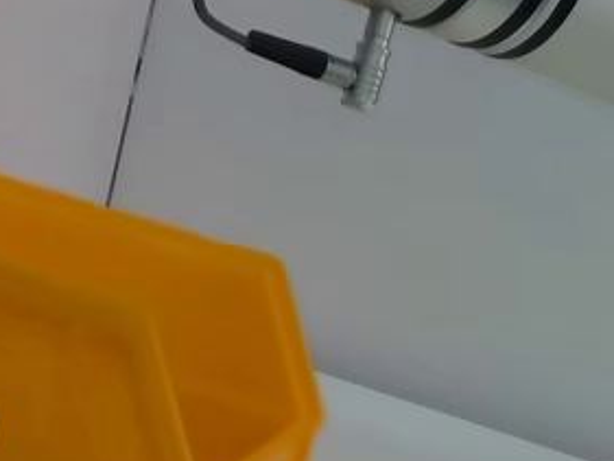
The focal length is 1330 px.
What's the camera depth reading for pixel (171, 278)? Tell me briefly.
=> Maybe 0.548 m.
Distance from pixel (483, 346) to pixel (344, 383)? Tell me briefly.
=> Close to 0.094 m.
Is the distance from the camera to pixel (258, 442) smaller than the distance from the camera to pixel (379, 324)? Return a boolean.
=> true
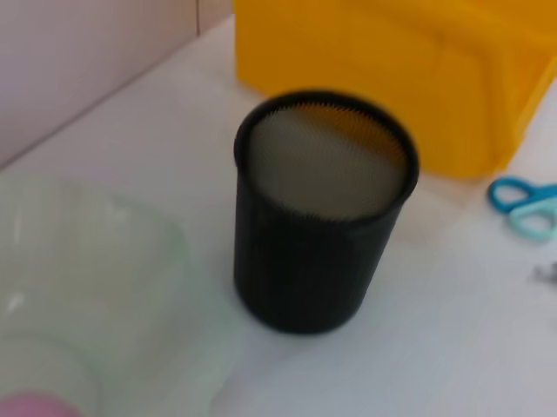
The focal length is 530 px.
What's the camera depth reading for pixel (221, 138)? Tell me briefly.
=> Maybe 0.383 m.
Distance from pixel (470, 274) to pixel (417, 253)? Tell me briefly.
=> Close to 0.034 m.
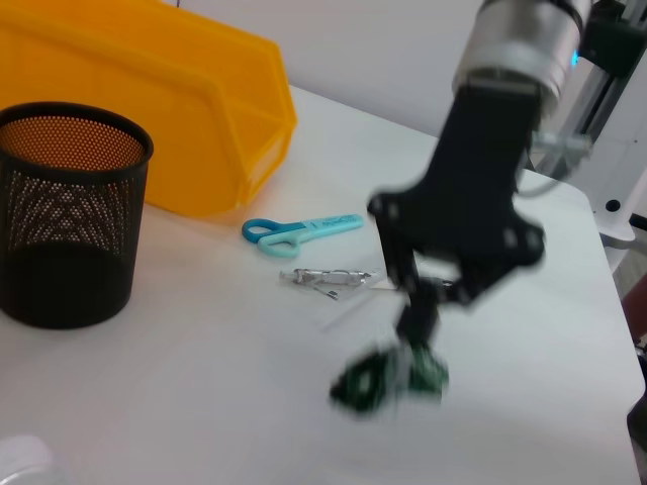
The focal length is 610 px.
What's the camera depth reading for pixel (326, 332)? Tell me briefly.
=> Maybe 0.416 m.
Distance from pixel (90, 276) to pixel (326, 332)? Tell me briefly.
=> Close to 0.156 m.
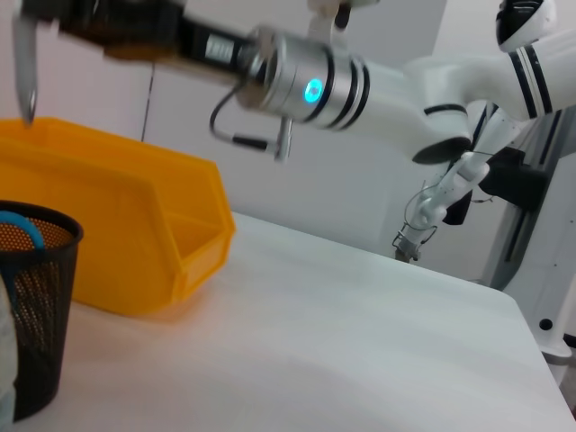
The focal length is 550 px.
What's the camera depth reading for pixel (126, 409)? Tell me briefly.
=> Maybe 0.342 m.
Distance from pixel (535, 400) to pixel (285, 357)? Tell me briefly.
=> Close to 0.224 m.
